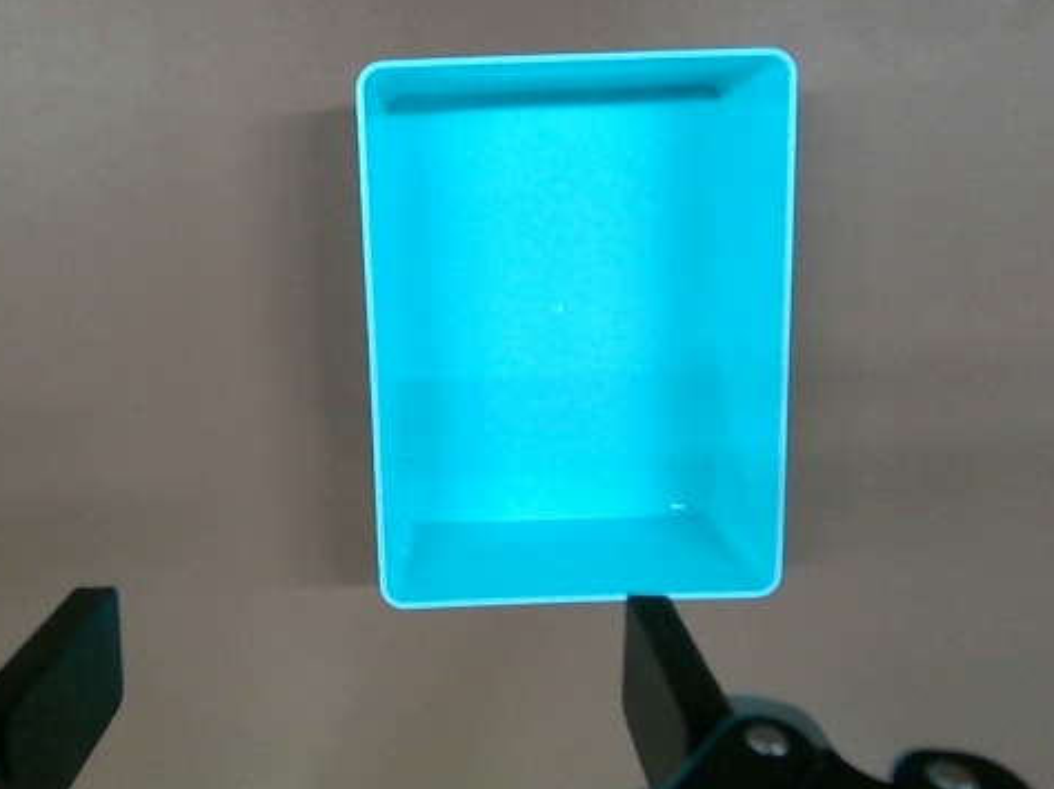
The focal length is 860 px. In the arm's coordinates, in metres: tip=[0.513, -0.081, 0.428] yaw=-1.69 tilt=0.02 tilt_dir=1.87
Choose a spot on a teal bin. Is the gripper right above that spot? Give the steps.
Teal bin: pixel (577, 216)
Where the gripper would land: (427, 308)
Offset right in the picture ≈ 0.101 m
Offset up in the picture ≈ 0.060 m
Picture right, in the arm's axes = (cos(yaw), sin(yaw)) = (cos(-1.69), sin(-1.69)) = (-0.119, -0.993)
Picture up, in the arm's axes = (-sin(yaw), cos(yaw)) = (0.993, -0.119)
Move = offset right * picture right + offset up * picture up = 0.101 * (-0.119, -0.993) + 0.060 * (0.993, -0.119) = (0.048, -0.107) m
New position = tip + move = (0.513, -0.081) + (0.048, -0.107) = (0.561, -0.188) m
Distance to move = sqrt(0.048^2 + (-0.107)^2) = 0.117 m
Lined up (within 0.02 m)? 0.117 >= 0.02, so no
